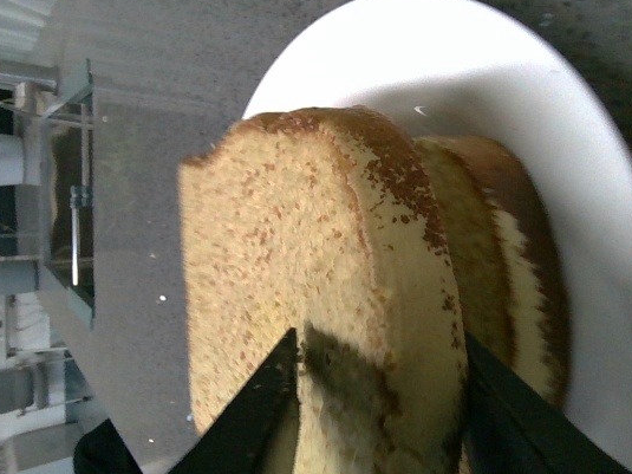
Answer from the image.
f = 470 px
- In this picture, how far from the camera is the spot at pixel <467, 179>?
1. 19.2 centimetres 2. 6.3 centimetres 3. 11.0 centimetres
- 3. 11.0 centimetres
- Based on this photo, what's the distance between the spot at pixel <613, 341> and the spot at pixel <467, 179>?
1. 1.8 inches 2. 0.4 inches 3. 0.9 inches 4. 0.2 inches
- 1. 1.8 inches
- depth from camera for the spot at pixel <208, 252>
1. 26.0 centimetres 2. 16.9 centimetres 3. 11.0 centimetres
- 2. 16.9 centimetres
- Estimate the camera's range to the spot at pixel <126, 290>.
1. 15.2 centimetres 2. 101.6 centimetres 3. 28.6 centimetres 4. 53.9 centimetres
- 4. 53.9 centimetres
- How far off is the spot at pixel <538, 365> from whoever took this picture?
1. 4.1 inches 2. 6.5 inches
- 1. 4.1 inches
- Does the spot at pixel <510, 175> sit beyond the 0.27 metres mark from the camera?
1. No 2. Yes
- 1. No
